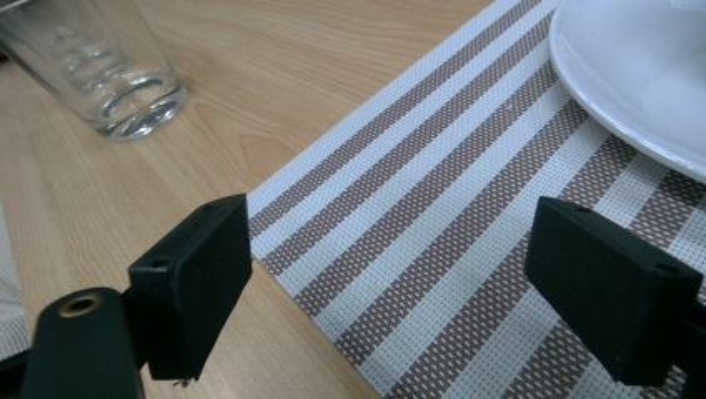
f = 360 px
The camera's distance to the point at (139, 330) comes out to 65 mm.
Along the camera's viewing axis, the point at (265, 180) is 175 mm out.
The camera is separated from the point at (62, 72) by 189 mm.
